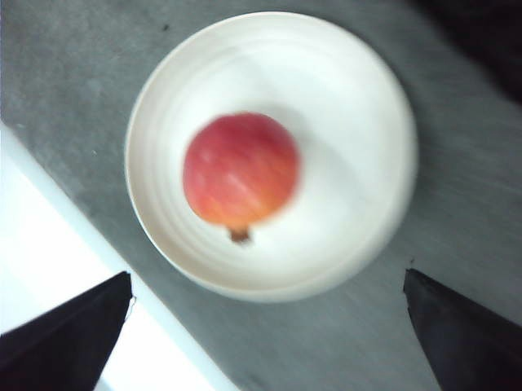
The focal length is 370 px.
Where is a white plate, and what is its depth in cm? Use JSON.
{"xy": [292, 68], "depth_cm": 25.7}
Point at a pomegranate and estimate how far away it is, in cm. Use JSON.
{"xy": [241, 160], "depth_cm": 21.3}
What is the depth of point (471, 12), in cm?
23.1
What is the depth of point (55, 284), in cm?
30.9
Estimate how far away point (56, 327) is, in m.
0.09
